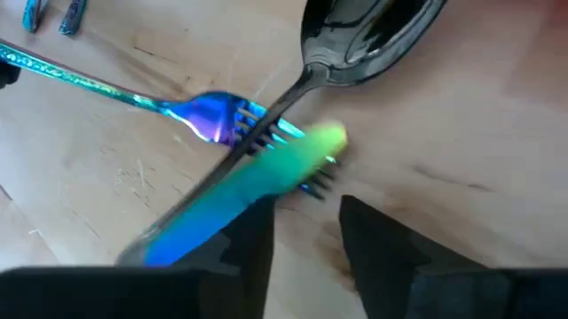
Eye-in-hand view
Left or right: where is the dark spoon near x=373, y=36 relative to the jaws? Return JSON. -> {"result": "right"}
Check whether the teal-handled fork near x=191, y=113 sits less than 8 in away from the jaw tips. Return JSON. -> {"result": true}
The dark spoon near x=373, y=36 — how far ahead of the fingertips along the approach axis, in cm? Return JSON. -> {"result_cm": 1.9}
